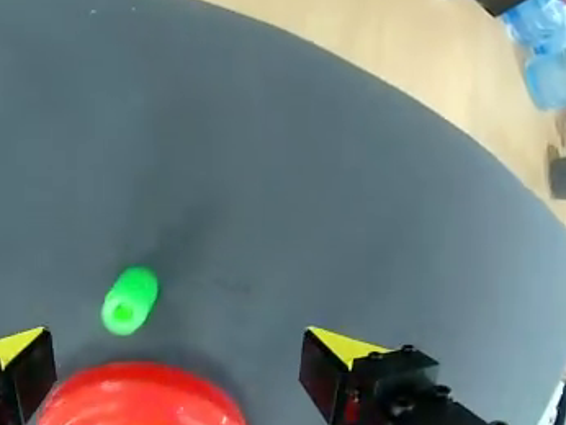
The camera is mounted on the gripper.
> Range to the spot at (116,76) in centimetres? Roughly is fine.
20 cm
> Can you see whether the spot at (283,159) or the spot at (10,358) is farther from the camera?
The spot at (283,159)
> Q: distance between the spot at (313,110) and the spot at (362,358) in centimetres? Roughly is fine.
19 cm
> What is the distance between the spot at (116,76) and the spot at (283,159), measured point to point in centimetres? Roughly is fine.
13 cm
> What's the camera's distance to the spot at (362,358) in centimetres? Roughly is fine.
9 cm
